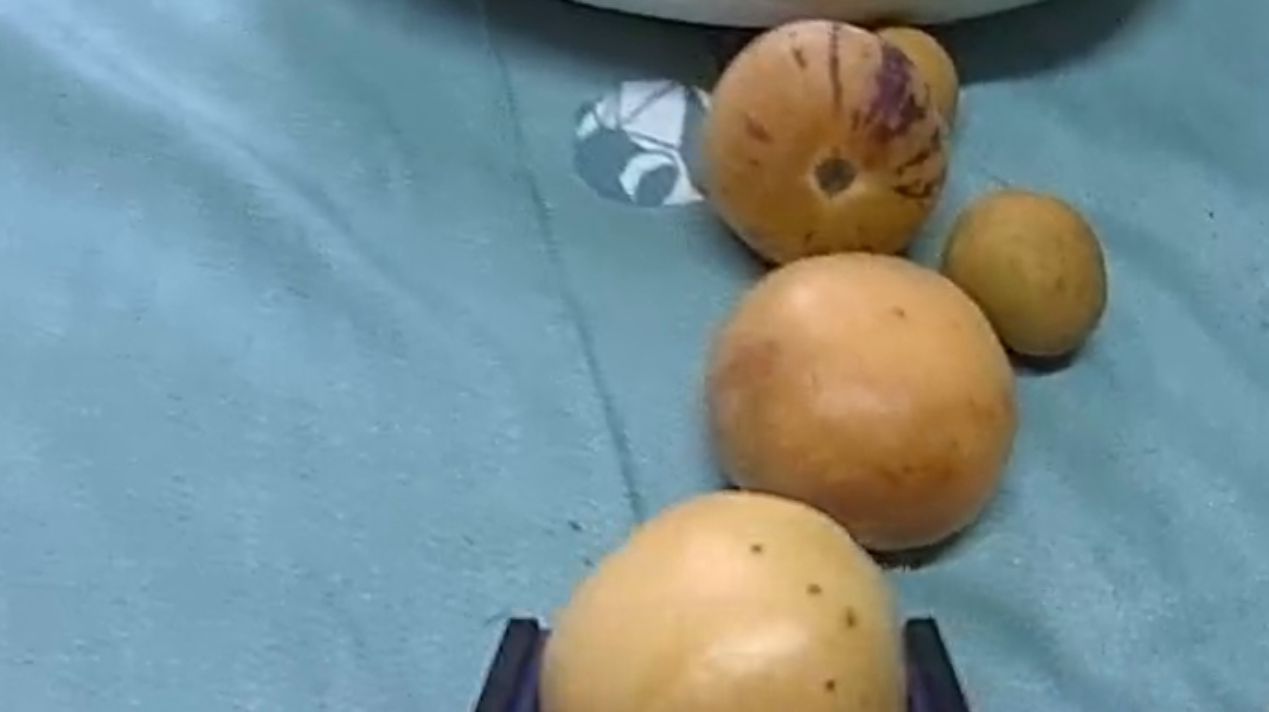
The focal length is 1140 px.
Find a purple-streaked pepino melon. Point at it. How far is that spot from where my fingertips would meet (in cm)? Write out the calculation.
Where the fingertips would meet: pixel (712, 654), depth ≈ 13.1 cm
Purple-streaked pepino melon: pixel (830, 138), depth ≈ 17.7 cm
Forward = object depth - fingertip depth = 17.7 - 13.1 = 4.6 cm
Right of the fingertips ≈ 1.8 cm
Down from the fingertips ≈ -6.9 cm
Straight-line distance = sqrt(forward^2 + right^2 + down^2) = sqrt(4.6^2 + 1.8^2 + (-6.9)^2) = 8.5 cm
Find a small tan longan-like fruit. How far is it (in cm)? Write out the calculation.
Location: (1025, 271)
Edges: (974, 199), (1091, 338)
Apparent span = sqrt((1091 - 974)^2 + (338 - 199)^2) = 182 px
Real span ≈ 3.0 cm
Distance from the camera = focal length * real span / apparent span = 1140 * 3.0 / 182 = 18.8 cm
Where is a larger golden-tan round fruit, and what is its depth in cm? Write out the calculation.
Location: (861, 401)
Edges: (723, 324), (1008, 462)
Apparent span = sqrt((1008 - 723)^2 + (462 - 324)^2) = 317 px
Real span ≈ 4.5 cm
Distance from the camera = focal length * real span / apparent span = 1140 * 4.5 / 317 = 16.2 cm
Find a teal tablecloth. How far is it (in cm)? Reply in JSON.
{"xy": [69, 332], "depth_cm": 17.6}
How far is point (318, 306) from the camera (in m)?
0.185
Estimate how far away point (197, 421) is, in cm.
16.9
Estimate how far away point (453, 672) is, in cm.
15.0
